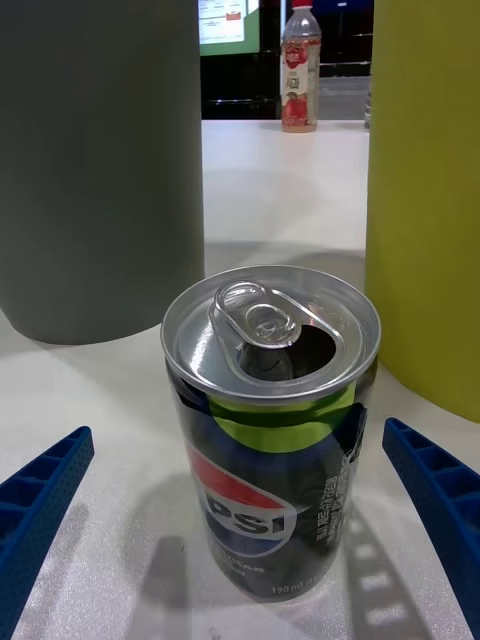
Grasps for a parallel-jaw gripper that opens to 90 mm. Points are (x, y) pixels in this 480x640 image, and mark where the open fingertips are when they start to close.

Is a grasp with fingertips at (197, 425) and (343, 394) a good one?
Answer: No

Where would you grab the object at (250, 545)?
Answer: [[140, 405], [407, 402]]

